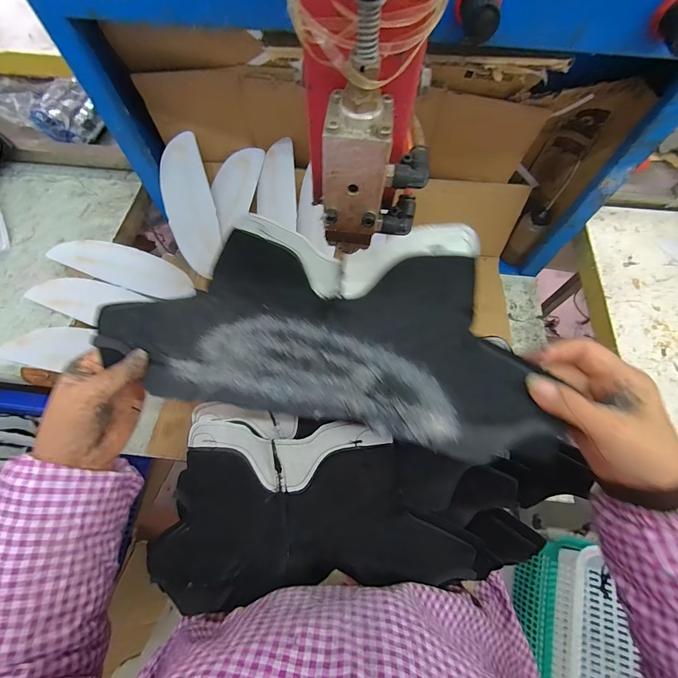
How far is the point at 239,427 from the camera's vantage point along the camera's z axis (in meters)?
0.409

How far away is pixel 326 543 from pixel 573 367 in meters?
0.306

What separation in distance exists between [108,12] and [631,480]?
594 mm

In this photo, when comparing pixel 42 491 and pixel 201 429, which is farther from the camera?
pixel 201 429

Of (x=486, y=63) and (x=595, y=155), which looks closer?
(x=486, y=63)

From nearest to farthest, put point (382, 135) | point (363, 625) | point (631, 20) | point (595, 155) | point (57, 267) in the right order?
point (382, 135) → point (363, 625) → point (631, 20) → point (595, 155) → point (57, 267)

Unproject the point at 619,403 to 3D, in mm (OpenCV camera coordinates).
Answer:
(200, 46, 234)

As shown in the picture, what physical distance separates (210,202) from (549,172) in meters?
0.535

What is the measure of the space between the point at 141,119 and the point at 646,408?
0.625 metres

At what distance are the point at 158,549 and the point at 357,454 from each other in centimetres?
28.5

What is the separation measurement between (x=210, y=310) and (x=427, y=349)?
0.202 metres

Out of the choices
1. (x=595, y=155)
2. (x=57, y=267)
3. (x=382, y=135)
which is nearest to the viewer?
(x=382, y=135)

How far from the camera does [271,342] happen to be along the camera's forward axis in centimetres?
29.9

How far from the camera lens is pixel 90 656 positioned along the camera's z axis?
0.932 feet

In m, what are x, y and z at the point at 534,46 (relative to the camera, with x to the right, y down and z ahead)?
(0.182, -0.271, 0.305)

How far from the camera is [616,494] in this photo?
0.250 metres

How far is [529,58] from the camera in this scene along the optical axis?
316mm

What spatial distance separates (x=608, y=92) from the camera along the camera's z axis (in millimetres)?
401

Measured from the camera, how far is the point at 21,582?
246mm

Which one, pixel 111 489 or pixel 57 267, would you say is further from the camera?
pixel 57 267

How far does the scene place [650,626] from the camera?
244 millimetres

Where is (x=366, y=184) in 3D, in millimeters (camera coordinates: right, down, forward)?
(15, -86, 183)

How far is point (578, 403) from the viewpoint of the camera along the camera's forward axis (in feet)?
0.780
